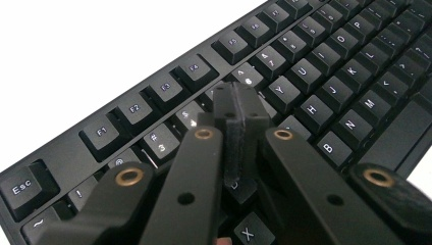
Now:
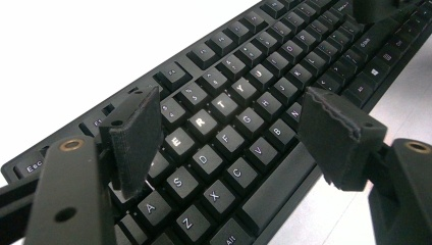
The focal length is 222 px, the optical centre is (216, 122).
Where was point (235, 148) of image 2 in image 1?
hidden
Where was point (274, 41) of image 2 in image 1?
[321, 29]
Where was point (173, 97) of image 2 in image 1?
[195, 99]
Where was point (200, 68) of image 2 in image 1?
[228, 63]
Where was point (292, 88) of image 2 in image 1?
[346, 91]
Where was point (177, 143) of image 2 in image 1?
hidden
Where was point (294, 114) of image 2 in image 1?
[350, 126]
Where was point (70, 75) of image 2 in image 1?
[73, 68]
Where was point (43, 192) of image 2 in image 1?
on the gripper
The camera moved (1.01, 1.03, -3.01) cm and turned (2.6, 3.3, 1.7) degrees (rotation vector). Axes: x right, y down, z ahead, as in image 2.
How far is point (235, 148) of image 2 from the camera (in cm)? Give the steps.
Match in image 1: hidden, so can't triangulate
Depth by eye ≈ 13.1 cm
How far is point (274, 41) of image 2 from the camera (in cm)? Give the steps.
Match in image 1: (321, 29)
Lens distortion: small
Corrected for the turn = (321, 29) rotated by (-2.6, -3.3, -1.7) degrees = (302, 40)
Shift in x = 302 − 274 = 28 px
Pixels from centre = 302 − 216 = 86 px
Depth = (focal length × move right − pixels from centre × move ahead) / shift = (222 × 1.01 − 86 × (-3.01)) / 28 = (224.22 − (-258.86)) / 28 = 483.08 / 28 = 17.3 cm
